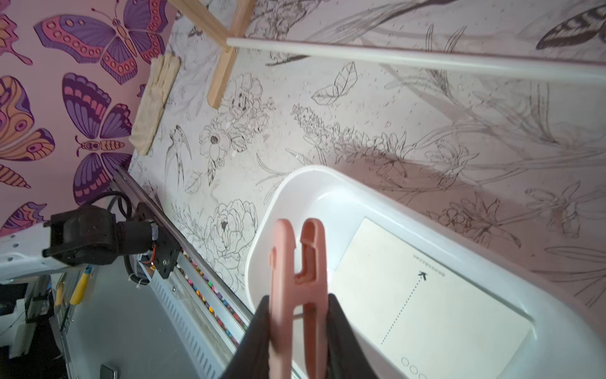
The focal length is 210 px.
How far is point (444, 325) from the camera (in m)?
0.186
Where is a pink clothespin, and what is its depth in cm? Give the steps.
Pixel: (301, 288)
Edge pixels: (269, 298), (327, 299)
Size in the image = √((327 − 269)² + (299 − 298)²) = 58 px
Physical size ≈ 2.2 cm
Distance from the camera = focal length × physical size ÷ size in the image = 210 × 2.2 ÷ 58 = 8.0 cm
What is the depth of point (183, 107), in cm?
47.9
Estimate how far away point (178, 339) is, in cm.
38.1
